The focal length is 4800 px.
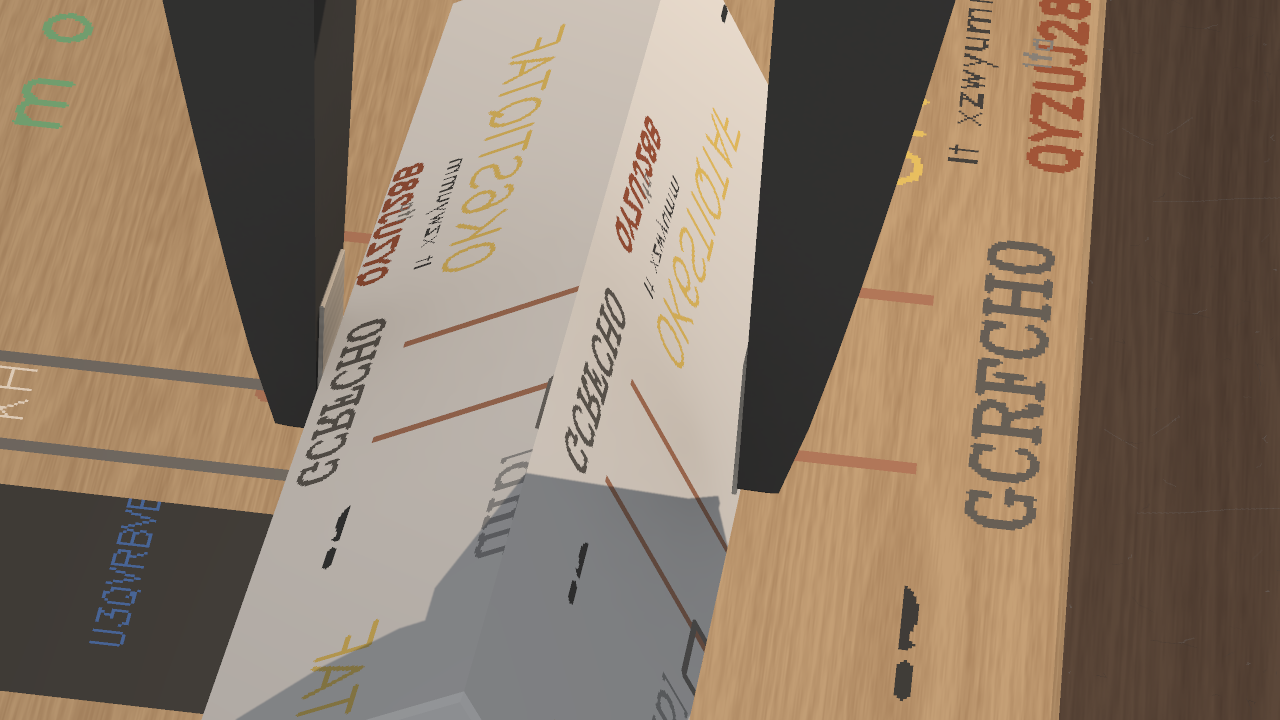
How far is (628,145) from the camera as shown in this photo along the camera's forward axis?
67.3 cm

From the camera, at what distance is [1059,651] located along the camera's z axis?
111.7cm

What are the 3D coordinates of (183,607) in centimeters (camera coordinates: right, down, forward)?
(-10.6, 5.7, 111.3)

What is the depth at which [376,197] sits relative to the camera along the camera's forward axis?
1.222m

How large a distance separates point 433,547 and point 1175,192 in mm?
1754

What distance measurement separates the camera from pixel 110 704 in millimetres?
1089

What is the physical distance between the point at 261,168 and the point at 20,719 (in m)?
0.476

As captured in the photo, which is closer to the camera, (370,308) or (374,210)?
(370,308)

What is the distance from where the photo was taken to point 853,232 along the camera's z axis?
62.1cm

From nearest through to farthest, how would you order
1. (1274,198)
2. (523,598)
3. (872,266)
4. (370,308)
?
(523,598)
(370,308)
(872,266)
(1274,198)

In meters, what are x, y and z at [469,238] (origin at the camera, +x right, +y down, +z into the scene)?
(-0.024, -0.017, 0.668)

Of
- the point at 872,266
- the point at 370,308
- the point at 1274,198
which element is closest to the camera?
the point at 370,308

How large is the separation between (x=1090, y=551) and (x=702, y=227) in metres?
1.472

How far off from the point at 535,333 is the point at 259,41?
5.5 cm

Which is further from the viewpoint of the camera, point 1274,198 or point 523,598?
point 1274,198

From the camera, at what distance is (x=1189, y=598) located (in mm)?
2127

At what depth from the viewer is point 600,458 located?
631 millimetres

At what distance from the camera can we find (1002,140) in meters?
1.251

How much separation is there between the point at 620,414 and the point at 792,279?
0.105ft

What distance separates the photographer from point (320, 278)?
646mm

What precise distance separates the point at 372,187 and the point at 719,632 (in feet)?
0.580

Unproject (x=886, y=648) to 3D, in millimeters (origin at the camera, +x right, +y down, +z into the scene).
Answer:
(57, 67, 1114)
